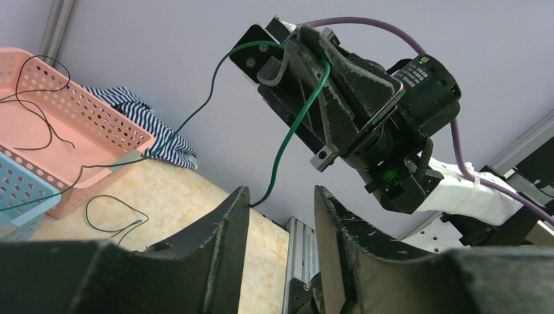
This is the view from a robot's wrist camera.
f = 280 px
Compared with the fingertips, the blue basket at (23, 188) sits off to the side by 0.330 m left.
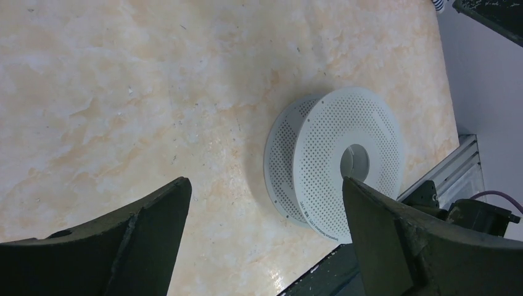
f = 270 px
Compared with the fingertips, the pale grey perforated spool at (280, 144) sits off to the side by 0.019 m right.
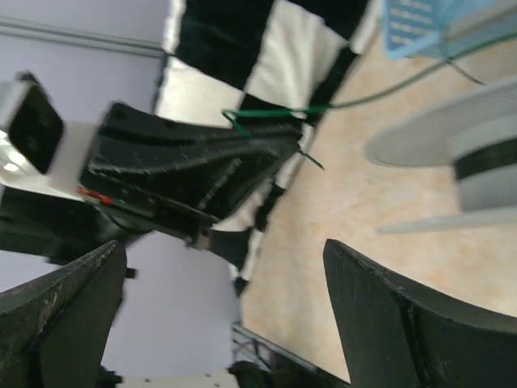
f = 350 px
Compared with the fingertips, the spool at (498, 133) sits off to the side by 0.168 m right.
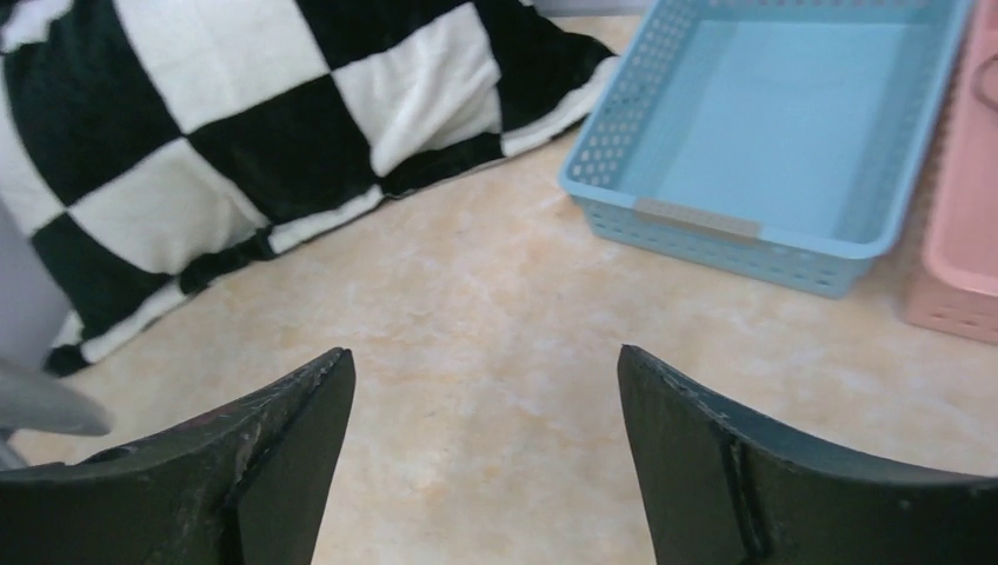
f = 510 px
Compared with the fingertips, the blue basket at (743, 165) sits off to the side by 0.207 m right.
